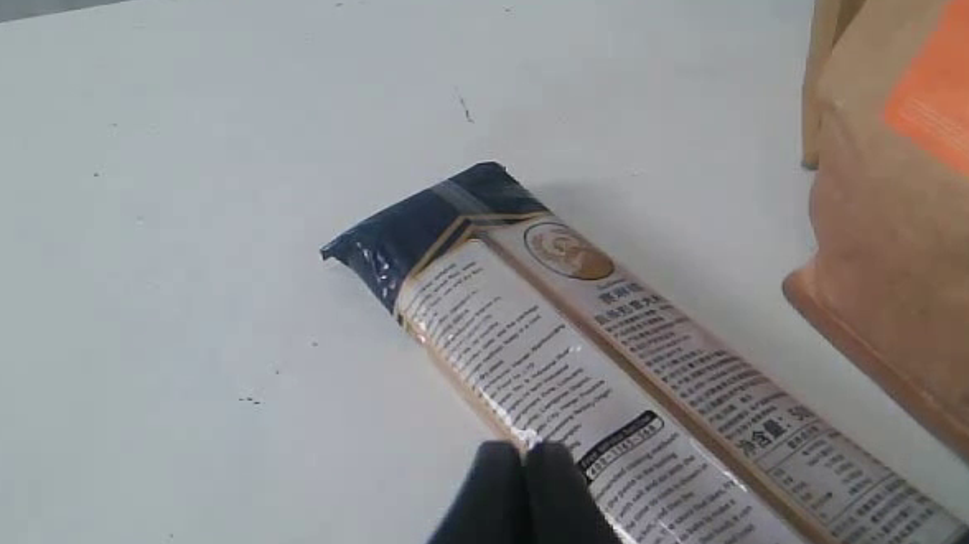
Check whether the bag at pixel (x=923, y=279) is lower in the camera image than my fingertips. No.
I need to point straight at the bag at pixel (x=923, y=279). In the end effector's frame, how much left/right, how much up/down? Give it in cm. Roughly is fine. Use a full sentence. The in-plane displacement from the gripper axis to the bag at pixel (x=923, y=279) amounts to 13 cm right and 2 cm down.
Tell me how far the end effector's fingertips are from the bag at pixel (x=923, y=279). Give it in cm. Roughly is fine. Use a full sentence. Distance from the claw tips to the bag at pixel (x=923, y=279) is estimated at 20 cm.
